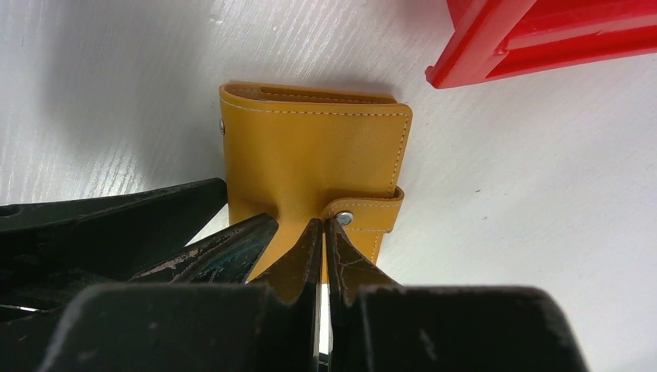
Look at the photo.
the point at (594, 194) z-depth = 17.8 centimeters
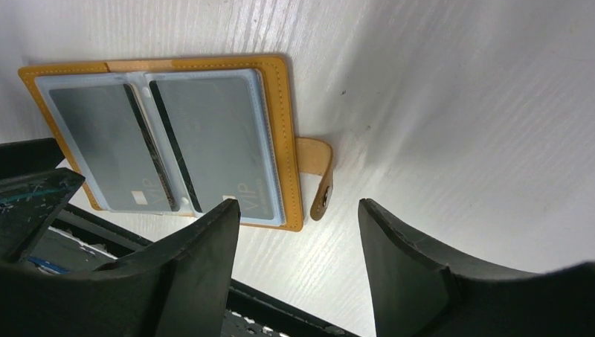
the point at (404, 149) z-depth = 15.6 centimeters
